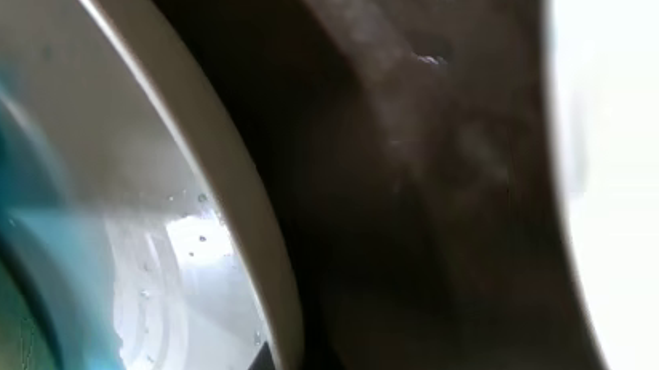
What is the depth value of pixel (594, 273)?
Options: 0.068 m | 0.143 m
0.068 m
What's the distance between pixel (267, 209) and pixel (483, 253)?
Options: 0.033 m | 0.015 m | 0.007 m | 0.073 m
0.033 m
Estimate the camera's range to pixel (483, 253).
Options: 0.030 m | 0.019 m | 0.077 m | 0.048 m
0.077 m
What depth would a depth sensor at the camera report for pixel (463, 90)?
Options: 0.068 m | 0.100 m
0.068 m
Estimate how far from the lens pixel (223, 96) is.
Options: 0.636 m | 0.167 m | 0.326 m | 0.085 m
0.085 m
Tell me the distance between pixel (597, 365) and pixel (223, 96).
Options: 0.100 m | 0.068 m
0.068 m
